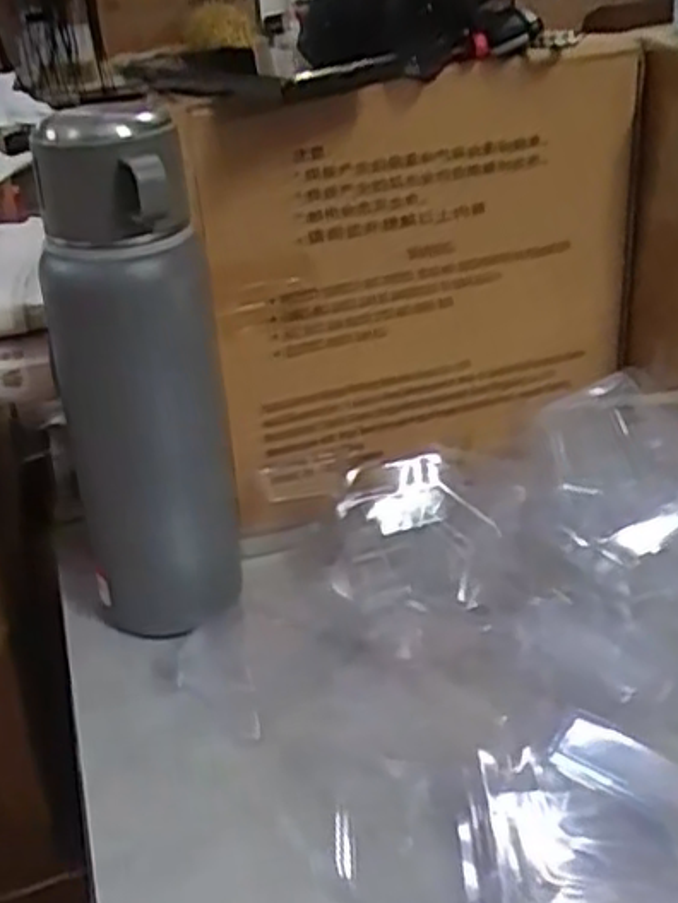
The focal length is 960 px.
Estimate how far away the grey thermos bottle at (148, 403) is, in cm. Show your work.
Edges: (97, 104), (178, 635)
Real size ≈ 27.6 cm
Size in pixels = √((178 − 97)² + (635 − 104)²) = 537 px
Depth = focal length × real size ÷ size in pixels = 960 × 27.6 ÷ 537 = 49.3 cm
